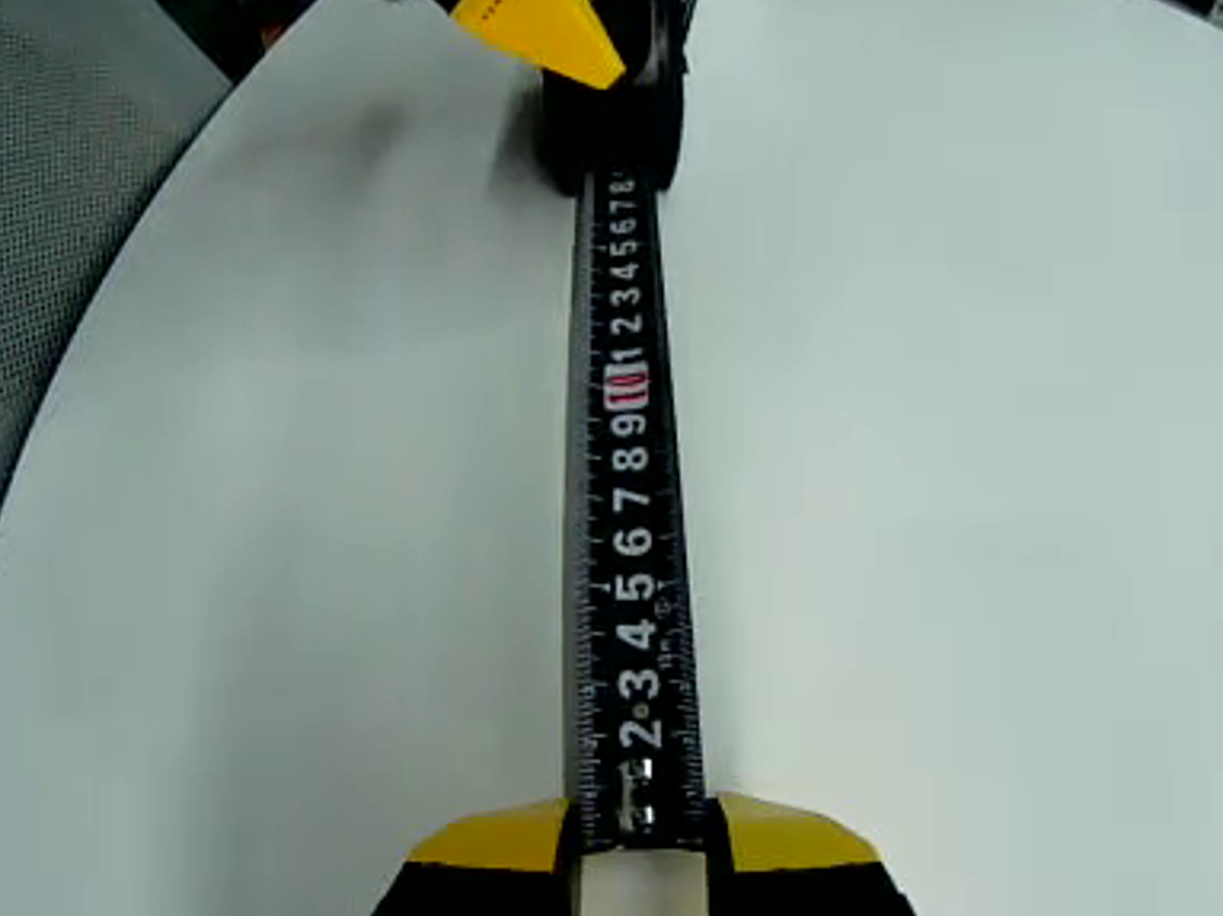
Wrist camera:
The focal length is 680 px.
Input: Test: the tape measure width greater than 0.43 in?
Output: Yes.
